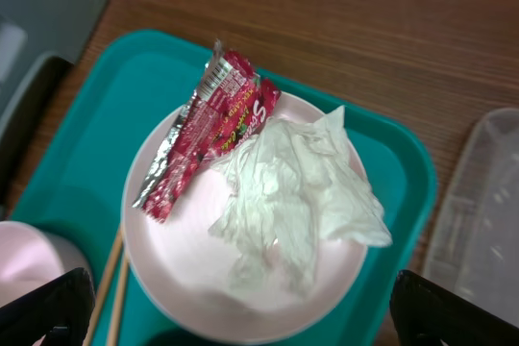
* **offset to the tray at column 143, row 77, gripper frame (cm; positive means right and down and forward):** (-9.2, -3.1, 22.8)
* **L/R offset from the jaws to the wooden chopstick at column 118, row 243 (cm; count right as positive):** -10.4
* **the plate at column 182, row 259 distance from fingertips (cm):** 16.2
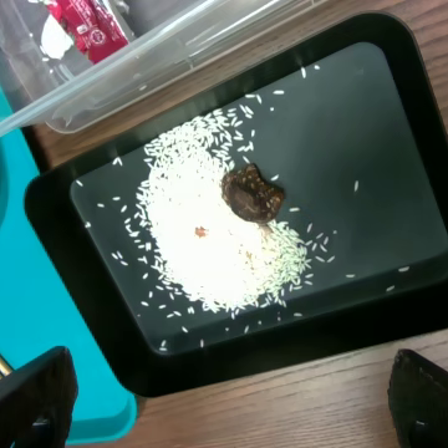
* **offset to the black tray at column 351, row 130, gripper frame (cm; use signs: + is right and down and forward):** (7.6, -1.8, 18.7)
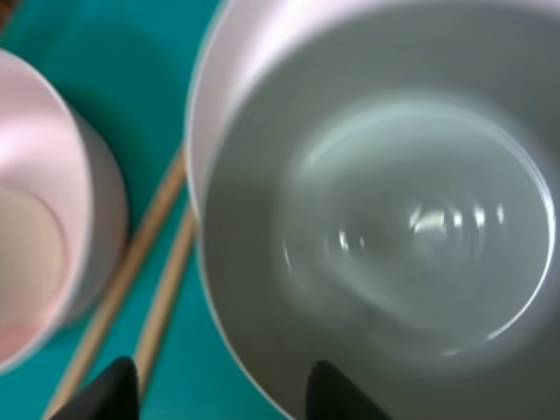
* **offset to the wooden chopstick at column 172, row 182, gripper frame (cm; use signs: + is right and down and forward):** (-1.9, -0.8, 9.9)
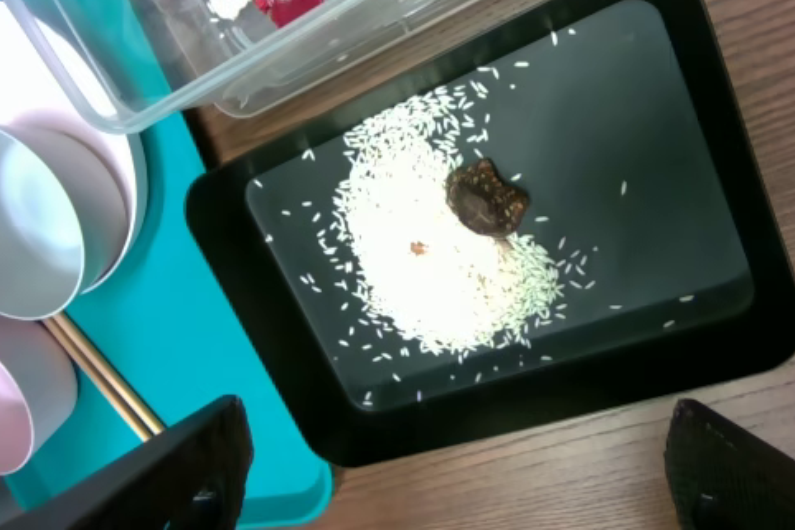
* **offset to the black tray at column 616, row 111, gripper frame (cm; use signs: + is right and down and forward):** (7.6, -1.6, 18.8)
